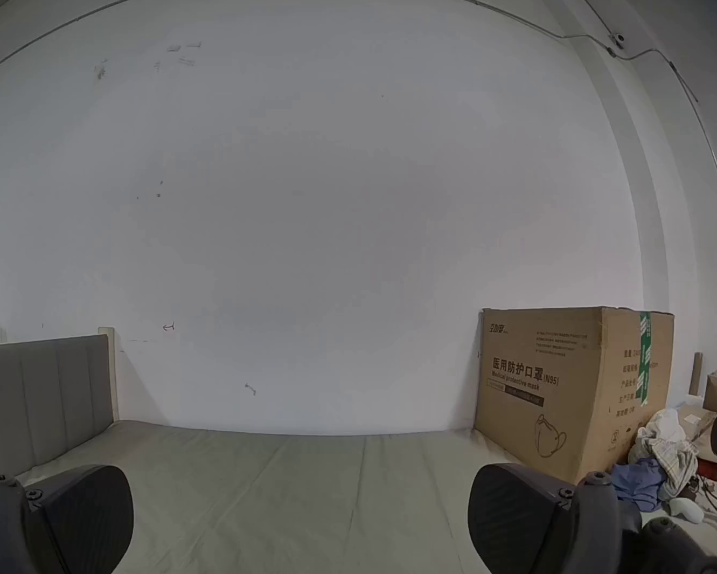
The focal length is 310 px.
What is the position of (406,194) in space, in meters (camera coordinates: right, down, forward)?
(0.203, -0.379, 1.223)

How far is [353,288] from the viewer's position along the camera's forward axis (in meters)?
1.148

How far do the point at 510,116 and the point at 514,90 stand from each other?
0.791ft

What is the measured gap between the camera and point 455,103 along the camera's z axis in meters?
1.325

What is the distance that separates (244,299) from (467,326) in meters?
0.896

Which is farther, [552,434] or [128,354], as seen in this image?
[128,354]

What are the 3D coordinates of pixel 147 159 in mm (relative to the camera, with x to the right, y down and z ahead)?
(-881, -588, 1044)

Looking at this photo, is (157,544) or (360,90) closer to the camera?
(157,544)

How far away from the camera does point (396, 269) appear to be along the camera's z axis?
118.5 centimetres

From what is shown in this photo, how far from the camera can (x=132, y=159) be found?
3.378 feet

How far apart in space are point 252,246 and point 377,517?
0.969m

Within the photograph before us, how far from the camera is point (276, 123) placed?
1159 millimetres

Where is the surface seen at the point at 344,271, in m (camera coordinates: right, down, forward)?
(-0.051, -0.057, 1.148)

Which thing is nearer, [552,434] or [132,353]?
[552,434]

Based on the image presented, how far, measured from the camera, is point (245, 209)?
1.102 metres

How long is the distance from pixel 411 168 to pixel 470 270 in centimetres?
48.5

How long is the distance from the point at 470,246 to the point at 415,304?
357 mm

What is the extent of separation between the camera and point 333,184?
1.173 meters

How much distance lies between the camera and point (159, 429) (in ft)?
2.881

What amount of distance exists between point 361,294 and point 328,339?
0.209 m

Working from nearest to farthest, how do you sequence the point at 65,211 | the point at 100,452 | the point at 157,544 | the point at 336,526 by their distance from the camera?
the point at 157,544 < the point at 336,526 < the point at 100,452 < the point at 65,211

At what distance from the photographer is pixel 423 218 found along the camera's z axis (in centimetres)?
122.5

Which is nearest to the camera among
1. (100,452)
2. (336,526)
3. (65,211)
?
(336,526)
